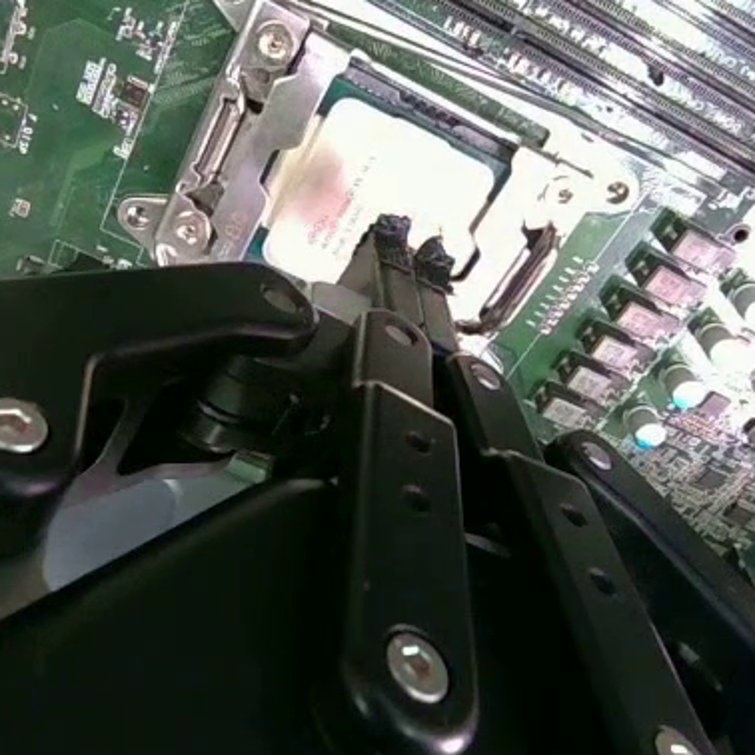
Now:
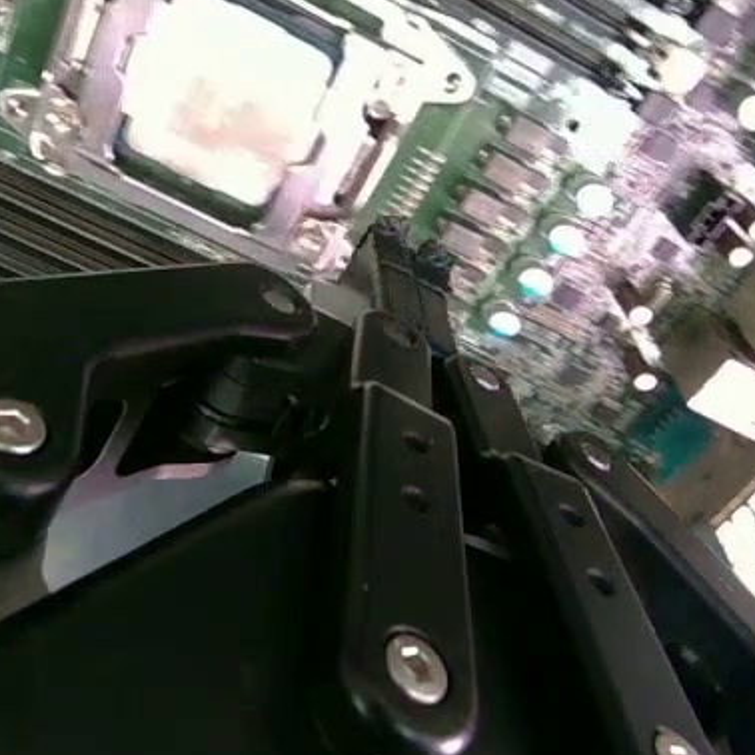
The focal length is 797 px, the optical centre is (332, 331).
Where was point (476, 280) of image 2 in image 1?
[620, 388]
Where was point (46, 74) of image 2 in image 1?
[178, 186]
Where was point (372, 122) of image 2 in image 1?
[529, 234]
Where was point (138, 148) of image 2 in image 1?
[274, 262]
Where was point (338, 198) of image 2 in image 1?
[484, 311]
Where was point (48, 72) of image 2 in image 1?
[180, 184]
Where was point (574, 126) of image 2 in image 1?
[741, 236]
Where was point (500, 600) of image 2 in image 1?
on the gripper
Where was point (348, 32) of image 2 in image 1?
[514, 145]
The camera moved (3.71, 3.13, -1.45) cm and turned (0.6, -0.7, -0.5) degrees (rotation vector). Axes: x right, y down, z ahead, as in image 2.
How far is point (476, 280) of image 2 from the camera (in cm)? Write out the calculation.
Match in image 1: (620, 388)
Lens distortion: small
Corrected for the turn = (620, 388) rotated by (-0.6, 0.7, 0.5) degrees = (631, 399)
Disparity in x = 631 - 476 = 155 px
Pixels from centre = 631 - 332 = 299 px
Depth = (focal length * move right - pixels from centre * move ahead) / disparity = (797 * 3.71 - 299 * (-1.45)) / 155 = (2956.87 - (-433.55)) / 155 = 3390.42 / 155 = 21.9 cm
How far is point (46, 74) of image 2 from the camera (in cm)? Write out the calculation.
Match in image 1: (178, 186)
Lens distortion: small
Corrected for the turn = (178, 186) rotated by (-0.6, 0.7, 0.5) degrees = (190, 194)
Disparity in x = 190 - 46 = 144 px
Pixels from centre = 190 - 332 = -142 px
Depth = (focal length * move right - pixels from centre * move ahead) / disparity = (797 * 3.71 - (-142) * (-1.45)) / 144 = (2956.87 - 205.9) / 144 = 2750.97 / 144 = 19.1 cm
